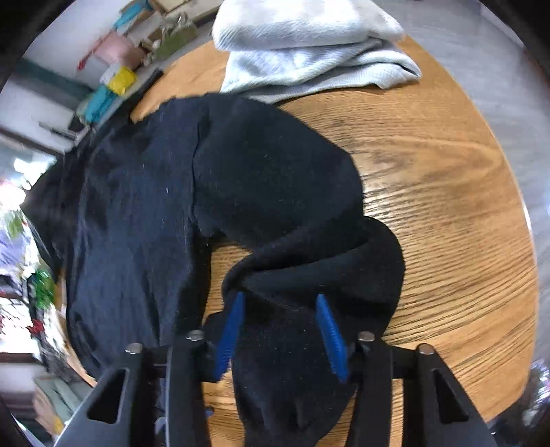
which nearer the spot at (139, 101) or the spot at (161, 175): The spot at (161, 175).
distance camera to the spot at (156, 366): 6.0 cm.
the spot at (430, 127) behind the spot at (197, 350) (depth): 5.0 cm.
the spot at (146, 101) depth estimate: 27.5 cm.
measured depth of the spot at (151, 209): 18.8 cm.
